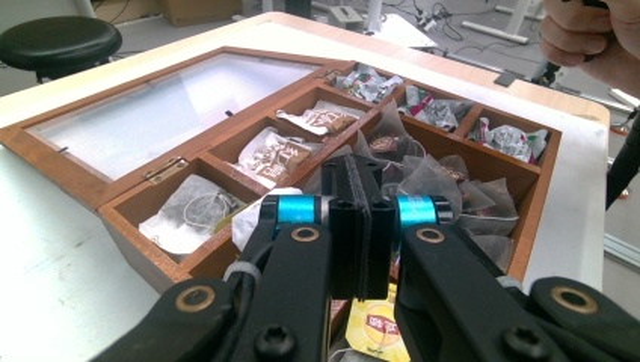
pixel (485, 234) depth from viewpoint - 19.0 cm
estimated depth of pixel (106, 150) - 28.3 cm
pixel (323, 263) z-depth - 6.4 cm
